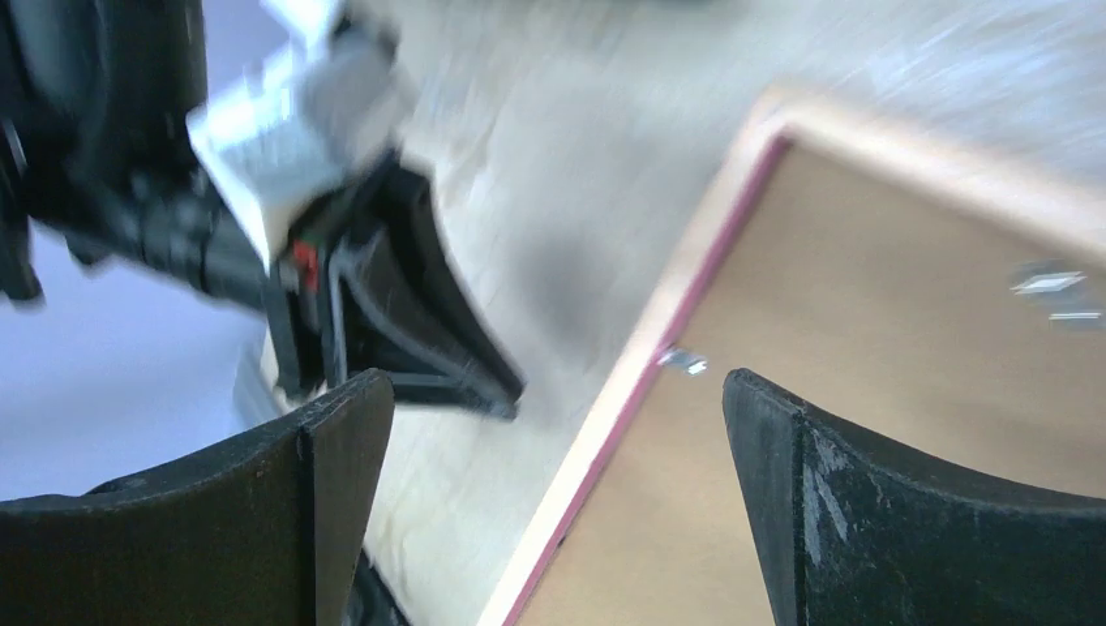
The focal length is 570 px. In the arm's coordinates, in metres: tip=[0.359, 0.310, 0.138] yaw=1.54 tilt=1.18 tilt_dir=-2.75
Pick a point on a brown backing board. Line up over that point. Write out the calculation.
Brown backing board: pixel (862, 305)
Where the gripper would land: (764, 381)
Gap right in the picture ≈ 0.039 m
Gap up in the picture ≈ 0.028 m
Picture right, in the arm's axes = (cos(yaw), sin(yaw)) = (cos(1.54), sin(1.54)) = (0.031, 1.000)
Picture up, in the arm's axes = (-sin(yaw), cos(yaw)) = (-1.000, 0.031)
Move = gap right × picture right + gap up × picture up = 0.039 × (0.031, 1.000) + 0.028 × (-1.000, 0.031) = (-0.027, 0.040) m
New position = tip + move = (0.359, 0.310) + (-0.027, 0.040) = (0.332, 0.350) m
Length of the move = √((-0.027)² + 0.040²) = 0.048 m
Already lined up (within 0.02 m)? 0.048 ≥ 0.02, so no
